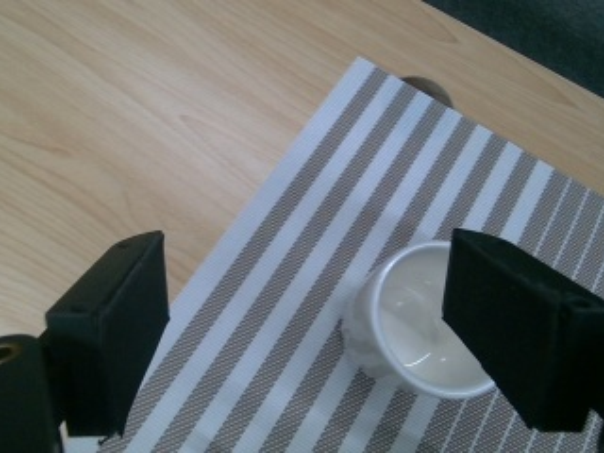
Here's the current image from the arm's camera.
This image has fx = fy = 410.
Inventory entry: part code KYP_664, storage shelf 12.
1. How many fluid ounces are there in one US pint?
There are 16 US fluid ounces in one US pint.
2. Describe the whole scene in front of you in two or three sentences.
A white cup sits on a grey and white striped mat, which lies on a light wood-grain table. Two black gripper fingers reach in from the left and right sides of the view. A dark surface shows beyond the table's edge at the top right.
3. For this photo, is the spot seen at (408, 327) or the point at (516, 223) closer to the camera?
the spot seen at (408, 327)
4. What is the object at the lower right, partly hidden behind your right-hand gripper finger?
A white cup
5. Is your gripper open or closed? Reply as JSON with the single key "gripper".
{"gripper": "open"}
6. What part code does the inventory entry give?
KYP_664
